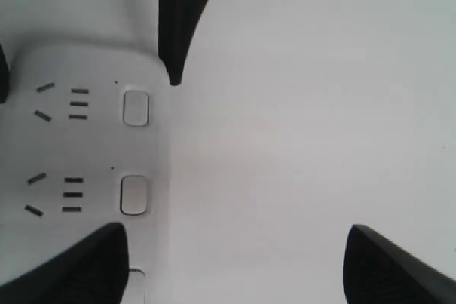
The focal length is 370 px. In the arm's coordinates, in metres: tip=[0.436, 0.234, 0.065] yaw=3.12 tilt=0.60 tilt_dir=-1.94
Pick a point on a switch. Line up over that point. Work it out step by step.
Switch: at (136, 99)
Where the gripper would land: (198, 259)
Gap right in the picture ≈ -0.036 m
Gap up in the picture ≈ 0.075 m
Picture right, in the arm's axes = (cos(yaw), sin(yaw)) = (cos(3.12), sin(3.12)) = (-1.000, 0.022)
Picture up, in the arm's axes = (-sin(yaw), cos(yaw)) = (-0.022, -1.000)
Move = gap right * picture right + gap up * picture up = -0.036 * (-1.000, 0.022) + 0.075 * (-0.022, -1.000) = (0.034, -0.076) m
New position = tip + move = (0.436, 0.234) + (0.034, -0.076) = (0.470, 0.158) m
Length of the move = sqrt(0.034^2 + (-0.076)^2) = 0.083 m
Already lined up (within 0.02 m)? 0.083 >= 0.02, so no
